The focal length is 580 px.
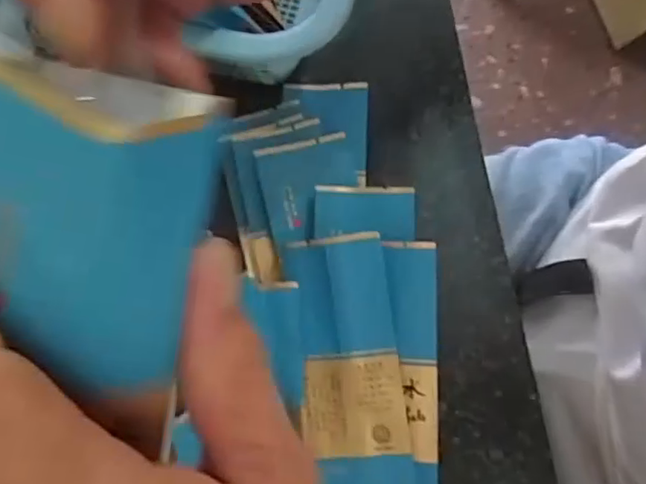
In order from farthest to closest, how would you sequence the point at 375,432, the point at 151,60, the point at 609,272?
the point at 609,272 → the point at 375,432 → the point at 151,60

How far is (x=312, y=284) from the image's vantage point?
0.310m

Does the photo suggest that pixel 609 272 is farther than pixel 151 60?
Yes

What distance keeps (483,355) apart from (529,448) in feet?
0.162

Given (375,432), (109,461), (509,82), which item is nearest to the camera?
(109,461)

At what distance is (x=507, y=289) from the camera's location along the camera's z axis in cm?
34.7

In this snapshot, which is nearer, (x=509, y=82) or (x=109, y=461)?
(x=109, y=461)

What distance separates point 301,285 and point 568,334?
0.175 metres

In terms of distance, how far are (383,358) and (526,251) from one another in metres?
0.165

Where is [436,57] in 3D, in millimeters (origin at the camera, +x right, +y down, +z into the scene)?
(76, -126, 383)

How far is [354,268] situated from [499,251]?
0.318ft

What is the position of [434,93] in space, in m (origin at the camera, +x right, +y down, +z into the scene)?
(0.073, -0.101, 0.380)

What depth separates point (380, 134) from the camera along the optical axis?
36.9 centimetres

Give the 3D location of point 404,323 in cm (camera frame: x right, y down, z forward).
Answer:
(4.0, 3.9, 30.5)

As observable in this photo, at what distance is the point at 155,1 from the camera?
0.397ft

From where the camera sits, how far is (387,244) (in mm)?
308

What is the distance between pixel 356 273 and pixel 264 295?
0.049m

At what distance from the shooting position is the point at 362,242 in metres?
0.306

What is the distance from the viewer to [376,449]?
30.1 cm

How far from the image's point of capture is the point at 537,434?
0.324 m

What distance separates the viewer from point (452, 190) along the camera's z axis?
358mm

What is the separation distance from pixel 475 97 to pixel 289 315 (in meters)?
1.032

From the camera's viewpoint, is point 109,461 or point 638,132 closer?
point 109,461
